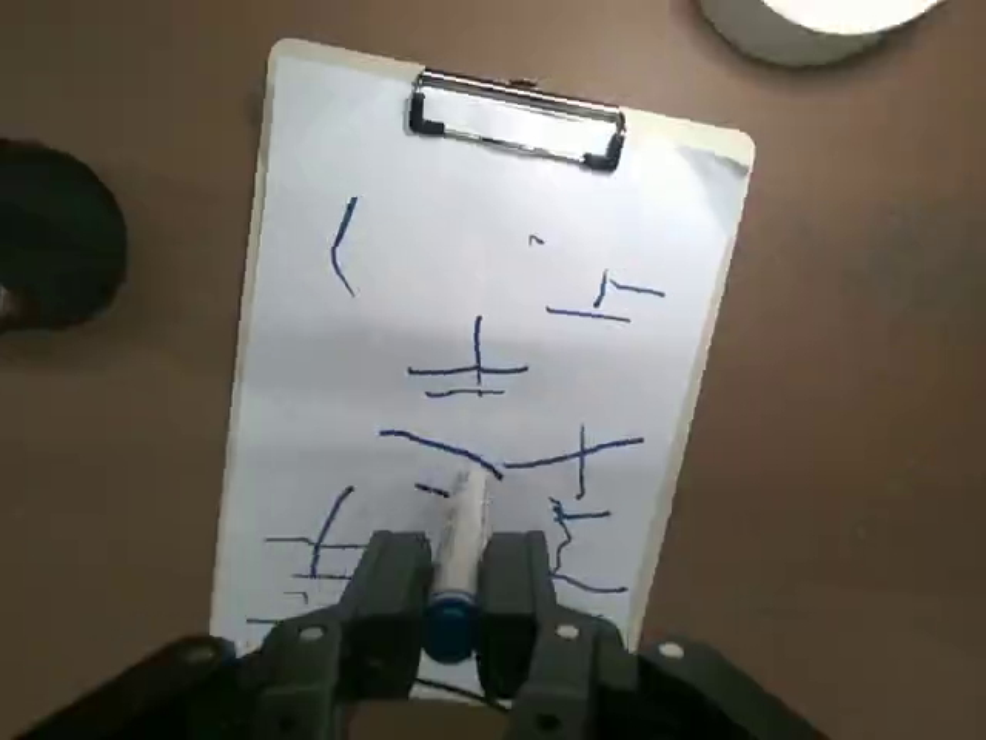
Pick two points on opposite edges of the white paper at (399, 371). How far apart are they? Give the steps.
Actual size ≈ 22.0 cm
Edges: (241, 350), (691, 411)
Size in pixels = sqrt((691 - 241)^2 + (411 - 350)^2) = 454 px
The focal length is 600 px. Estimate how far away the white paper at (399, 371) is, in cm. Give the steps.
Distance from the camera = focal length * actual size / size in pixels = 600 * 22.0 / 454 = 29.1 cm
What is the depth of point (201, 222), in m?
0.271
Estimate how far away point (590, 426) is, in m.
0.294
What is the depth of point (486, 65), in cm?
26.4
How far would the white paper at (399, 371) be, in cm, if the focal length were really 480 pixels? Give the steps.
Distance from the camera = focal length * actual size / size in pixels = 480 * 22.0 / 454 = 23.3 cm
